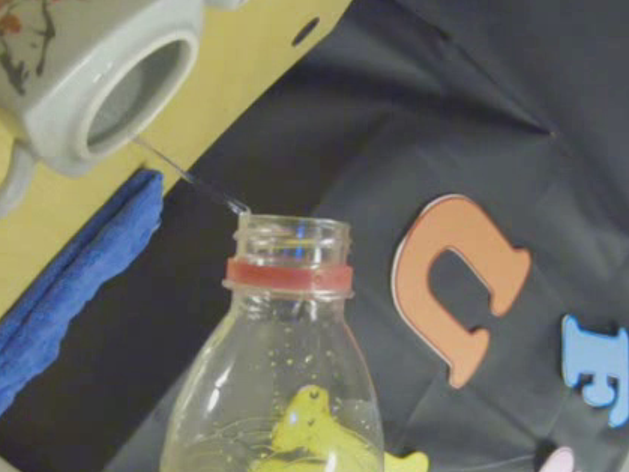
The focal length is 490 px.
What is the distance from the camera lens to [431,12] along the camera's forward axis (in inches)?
35.60

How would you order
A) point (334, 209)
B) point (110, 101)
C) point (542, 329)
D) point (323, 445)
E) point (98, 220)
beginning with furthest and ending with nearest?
point (542, 329)
point (334, 209)
point (98, 220)
point (110, 101)
point (323, 445)

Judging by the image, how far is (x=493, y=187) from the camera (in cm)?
99.9

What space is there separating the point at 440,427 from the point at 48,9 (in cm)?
89.4

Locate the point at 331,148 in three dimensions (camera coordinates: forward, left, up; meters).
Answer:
(0.847, -0.031, 0.176)

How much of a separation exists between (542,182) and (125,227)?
0.986 m

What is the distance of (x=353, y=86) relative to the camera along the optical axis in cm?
91.2

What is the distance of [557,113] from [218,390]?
1.109 meters

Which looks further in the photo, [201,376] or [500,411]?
[500,411]

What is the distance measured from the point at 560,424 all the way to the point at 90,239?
3.511 feet

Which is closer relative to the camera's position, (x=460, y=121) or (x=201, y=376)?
(x=201, y=376)

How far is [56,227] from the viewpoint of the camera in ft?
1.217

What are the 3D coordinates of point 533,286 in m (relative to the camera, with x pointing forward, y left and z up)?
(1.000, -0.490, -0.117)

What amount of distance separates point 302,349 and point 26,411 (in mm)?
635

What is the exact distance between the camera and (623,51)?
2.501 feet

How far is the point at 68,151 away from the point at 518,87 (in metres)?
1.069

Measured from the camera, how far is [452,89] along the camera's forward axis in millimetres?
1030

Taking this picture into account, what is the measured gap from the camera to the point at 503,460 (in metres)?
0.852

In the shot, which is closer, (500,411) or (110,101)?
(110,101)

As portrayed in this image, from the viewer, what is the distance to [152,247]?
0.683 m

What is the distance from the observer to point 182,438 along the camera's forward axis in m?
0.108

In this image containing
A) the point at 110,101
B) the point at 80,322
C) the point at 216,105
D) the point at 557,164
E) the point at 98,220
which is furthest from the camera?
the point at 557,164

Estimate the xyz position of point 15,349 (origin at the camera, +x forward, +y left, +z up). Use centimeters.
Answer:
(38.5, 28.2, -11.7)
